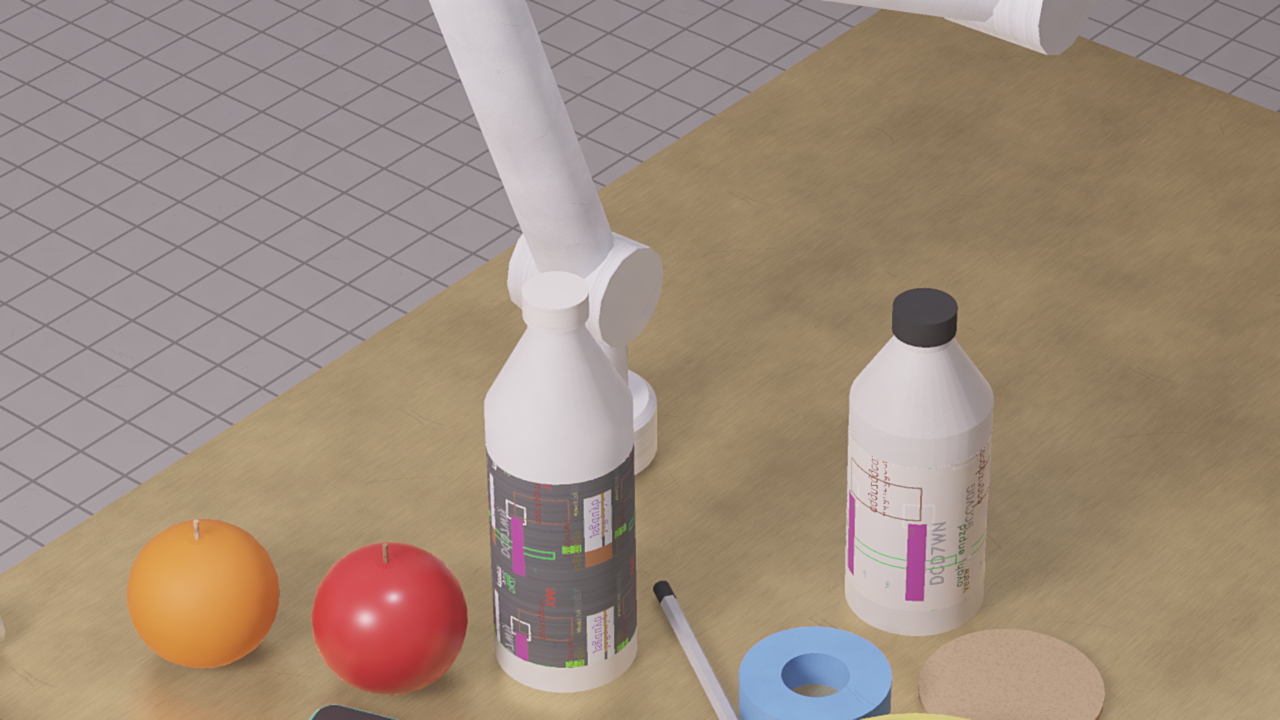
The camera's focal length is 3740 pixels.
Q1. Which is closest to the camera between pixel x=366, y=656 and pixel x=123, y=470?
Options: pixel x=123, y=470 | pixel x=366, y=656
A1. pixel x=366, y=656

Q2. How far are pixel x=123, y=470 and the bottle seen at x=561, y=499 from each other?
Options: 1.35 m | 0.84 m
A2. 1.35 m

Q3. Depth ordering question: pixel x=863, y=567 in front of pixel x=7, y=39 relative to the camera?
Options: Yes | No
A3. Yes

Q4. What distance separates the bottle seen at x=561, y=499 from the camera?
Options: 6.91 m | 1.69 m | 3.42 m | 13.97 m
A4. 1.69 m

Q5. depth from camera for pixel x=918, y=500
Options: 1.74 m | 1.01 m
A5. 1.74 m

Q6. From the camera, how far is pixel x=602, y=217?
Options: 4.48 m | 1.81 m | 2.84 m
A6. 1.81 m

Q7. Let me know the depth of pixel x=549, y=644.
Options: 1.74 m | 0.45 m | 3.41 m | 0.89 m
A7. 1.74 m

